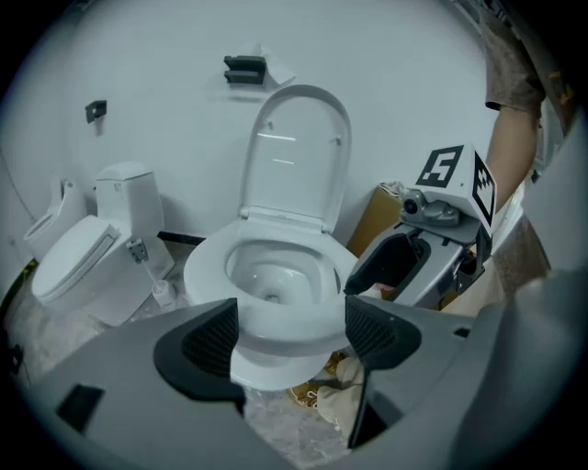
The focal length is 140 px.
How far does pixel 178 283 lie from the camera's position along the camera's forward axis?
2.199ft

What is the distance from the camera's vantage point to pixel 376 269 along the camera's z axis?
16.6 cm

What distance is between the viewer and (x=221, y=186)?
708mm

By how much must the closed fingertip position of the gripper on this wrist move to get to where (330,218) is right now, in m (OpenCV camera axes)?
(0.143, -0.114, 0.442)

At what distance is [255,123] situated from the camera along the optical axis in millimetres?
395

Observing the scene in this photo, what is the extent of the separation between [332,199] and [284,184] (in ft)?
0.657

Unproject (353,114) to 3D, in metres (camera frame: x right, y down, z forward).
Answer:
(0.296, -0.585, 0.527)

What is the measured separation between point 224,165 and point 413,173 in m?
1.155

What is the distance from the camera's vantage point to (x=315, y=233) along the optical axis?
53.3 cm

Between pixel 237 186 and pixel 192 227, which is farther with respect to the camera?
pixel 192 227

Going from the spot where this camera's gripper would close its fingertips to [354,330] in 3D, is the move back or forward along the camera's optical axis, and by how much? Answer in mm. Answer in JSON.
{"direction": "back", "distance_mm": 40}

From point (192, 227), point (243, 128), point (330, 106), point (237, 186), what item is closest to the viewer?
point (330, 106)

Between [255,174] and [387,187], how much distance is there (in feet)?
2.445

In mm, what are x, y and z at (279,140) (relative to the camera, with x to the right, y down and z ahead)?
(-49, -338, 453)

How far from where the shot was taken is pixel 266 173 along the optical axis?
499 millimetres

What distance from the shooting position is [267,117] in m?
0.406

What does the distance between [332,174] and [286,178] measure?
0.180 meters

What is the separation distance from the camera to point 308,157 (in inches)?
19.05

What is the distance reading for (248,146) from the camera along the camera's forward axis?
1.368 ft

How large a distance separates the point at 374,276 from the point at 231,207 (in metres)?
0.806

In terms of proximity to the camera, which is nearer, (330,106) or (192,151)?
(330,106)

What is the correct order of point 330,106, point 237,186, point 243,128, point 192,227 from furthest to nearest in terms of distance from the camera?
point 192,227 > point 237,186 > point 243,128 > point 330,106

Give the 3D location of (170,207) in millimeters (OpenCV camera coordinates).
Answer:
(-824, -167, 745)

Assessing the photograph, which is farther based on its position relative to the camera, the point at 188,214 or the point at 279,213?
the point at 188,214

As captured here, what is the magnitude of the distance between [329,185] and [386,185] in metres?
0.477

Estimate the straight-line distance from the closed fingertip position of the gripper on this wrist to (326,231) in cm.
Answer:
46.2

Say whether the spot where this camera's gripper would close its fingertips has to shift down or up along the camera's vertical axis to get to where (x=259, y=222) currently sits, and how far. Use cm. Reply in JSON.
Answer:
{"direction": "up", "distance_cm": 9.2}
